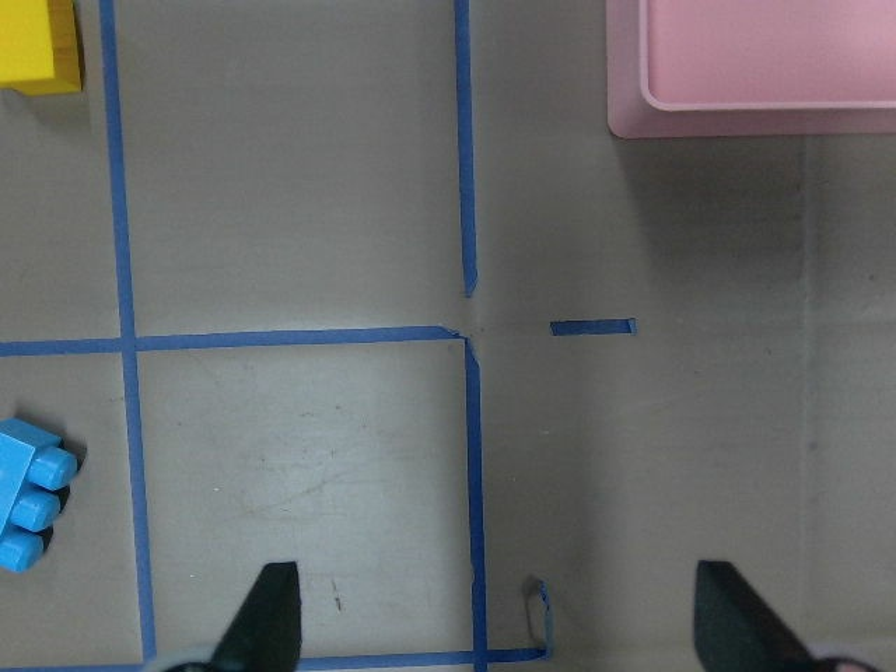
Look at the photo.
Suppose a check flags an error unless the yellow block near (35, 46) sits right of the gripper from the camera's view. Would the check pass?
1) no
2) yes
1
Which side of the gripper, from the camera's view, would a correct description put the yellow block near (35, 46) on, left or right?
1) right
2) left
2
